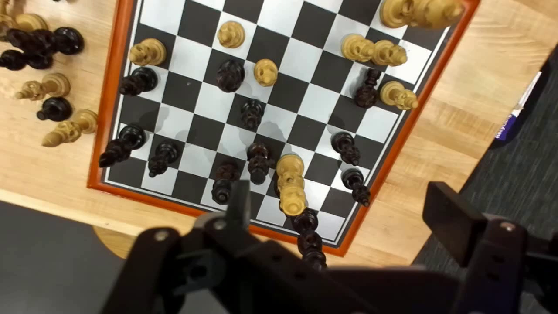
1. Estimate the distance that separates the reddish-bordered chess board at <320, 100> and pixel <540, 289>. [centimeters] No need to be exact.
30
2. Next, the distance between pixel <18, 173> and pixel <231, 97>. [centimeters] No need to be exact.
31
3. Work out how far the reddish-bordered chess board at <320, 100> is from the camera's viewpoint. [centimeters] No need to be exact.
38
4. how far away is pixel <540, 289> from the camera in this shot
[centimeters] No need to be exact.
11
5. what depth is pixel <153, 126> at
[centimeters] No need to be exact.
39
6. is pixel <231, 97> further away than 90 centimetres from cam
no
